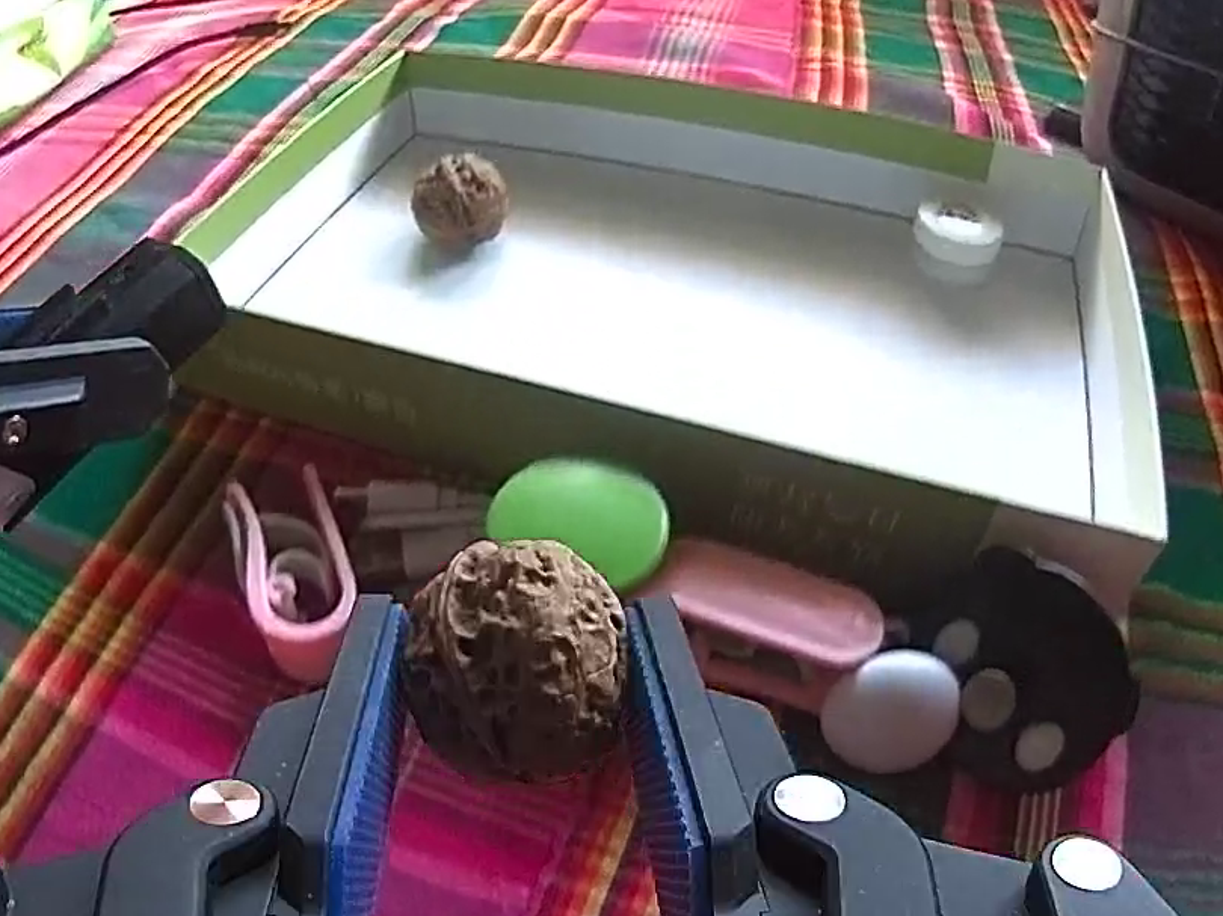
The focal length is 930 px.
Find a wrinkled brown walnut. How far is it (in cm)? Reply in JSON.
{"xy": [520, 663], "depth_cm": 10.3}
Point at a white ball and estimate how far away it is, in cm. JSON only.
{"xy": [890, 708], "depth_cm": 14.5}
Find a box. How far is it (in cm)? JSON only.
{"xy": [693, 97], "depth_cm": 28.2}
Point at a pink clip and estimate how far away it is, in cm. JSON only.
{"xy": [293, 572], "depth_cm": 18.5}
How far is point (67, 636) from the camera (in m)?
0.191
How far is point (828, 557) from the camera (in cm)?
18.1
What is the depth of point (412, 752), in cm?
16.8
